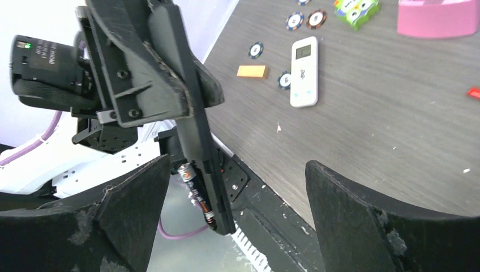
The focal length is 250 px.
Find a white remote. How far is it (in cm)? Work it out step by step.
Pixel: (304, 83)
Endpoints: (291, 71), (317, 71)
Size in pixels = 317 - 291 = 26 px
Real size ≈ 5.0 cm
Distance from the camera = focal length · real size / size in pixels = 250 · 5.0 / 26 = 48.1 cm
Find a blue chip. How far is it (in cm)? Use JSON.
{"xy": [294, 22], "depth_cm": 51.1}
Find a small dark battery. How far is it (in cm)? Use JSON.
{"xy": [185, 170], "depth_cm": 16.8}
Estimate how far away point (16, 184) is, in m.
0.360
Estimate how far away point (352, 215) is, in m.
0.087
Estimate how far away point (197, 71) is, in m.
0.149
